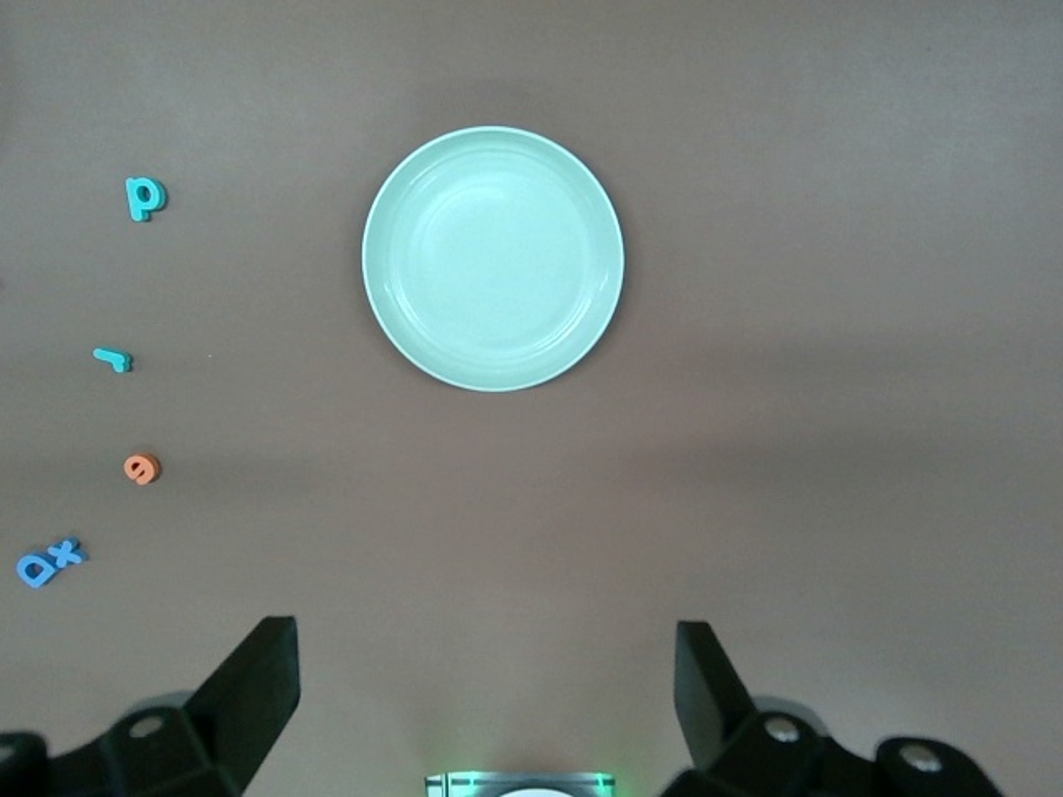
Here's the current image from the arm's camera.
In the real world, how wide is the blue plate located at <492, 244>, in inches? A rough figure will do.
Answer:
It measures about 8 in.
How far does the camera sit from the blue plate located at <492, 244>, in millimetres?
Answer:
Estimated at 504 mm.
